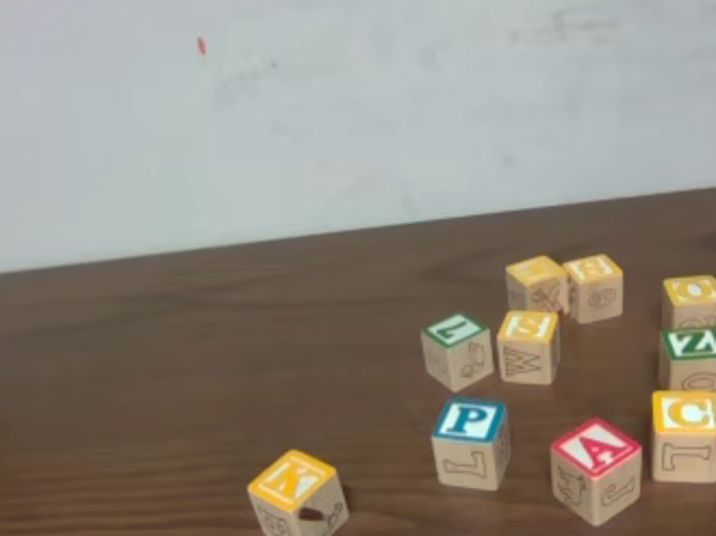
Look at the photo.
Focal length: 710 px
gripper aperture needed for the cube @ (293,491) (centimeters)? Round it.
roughly 4 cm
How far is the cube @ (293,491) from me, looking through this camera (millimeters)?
roughly 308 mm
